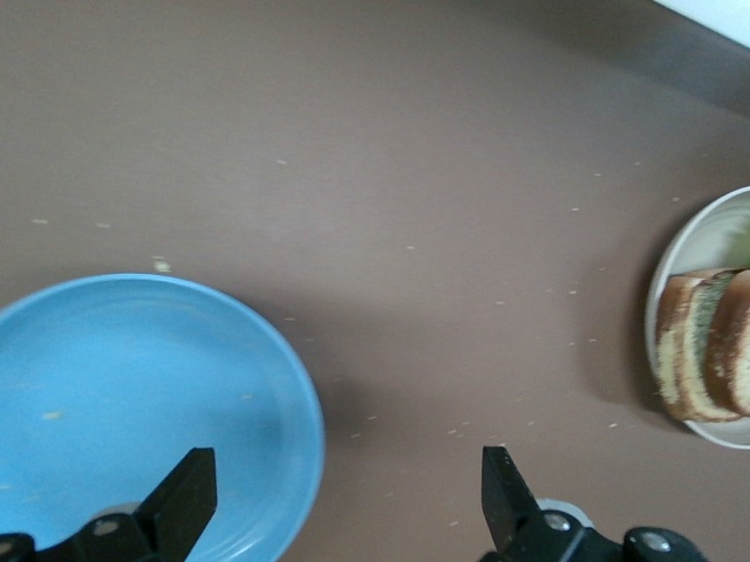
| side shift to align with the blue plate located at 130,388 | 133 mm left |
| forward distance from the gripper tips along the tool axis to the blue plate located at 130,388 | 94 mm |
